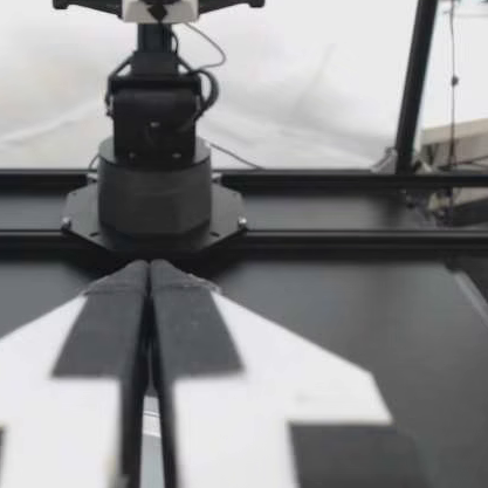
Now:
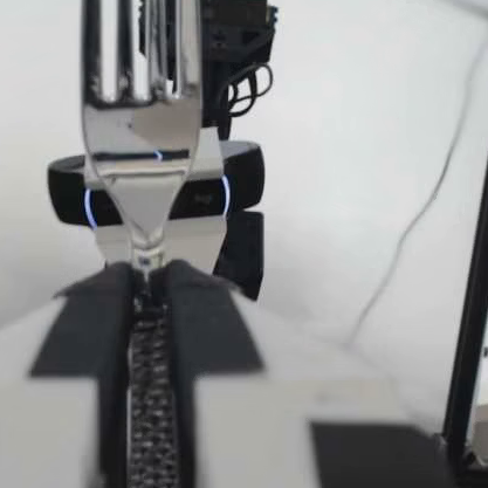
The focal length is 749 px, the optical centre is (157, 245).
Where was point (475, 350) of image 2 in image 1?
[421, 70]
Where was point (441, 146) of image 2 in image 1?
out of view
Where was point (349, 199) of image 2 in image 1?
out of view
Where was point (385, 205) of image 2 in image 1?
out of view
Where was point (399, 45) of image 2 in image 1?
out of view
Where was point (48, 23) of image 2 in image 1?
out of view
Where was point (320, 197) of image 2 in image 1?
out of view
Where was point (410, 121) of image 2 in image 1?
out of view
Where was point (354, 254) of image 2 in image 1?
out of view
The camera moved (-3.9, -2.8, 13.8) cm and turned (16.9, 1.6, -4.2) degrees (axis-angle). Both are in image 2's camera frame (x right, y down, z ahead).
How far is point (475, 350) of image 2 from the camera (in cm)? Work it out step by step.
Same point in image 1: (421, 70)
Lens distortion: small
Corrected for the turn = (421, 70) rotated by (-16.9, -1.6, 4.2) degrees = (396, 313)
Shift in x = 396 - 475 = -79 px
Pixels from centre = 396 - 157 = 239 px
Depth = (focal length × move right - pixels from centre × move ahead) / shift = (749 × (-3.9) - 239 × 13.8) / (-79) = (-2921.1 - 3298.2) / (-79) = -6219.3 / (-79) = 78.7 cm
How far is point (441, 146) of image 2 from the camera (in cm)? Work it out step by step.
Same point in image 1: out of view, so can't triangulate
Depth by eye ≈ 80.7 cm
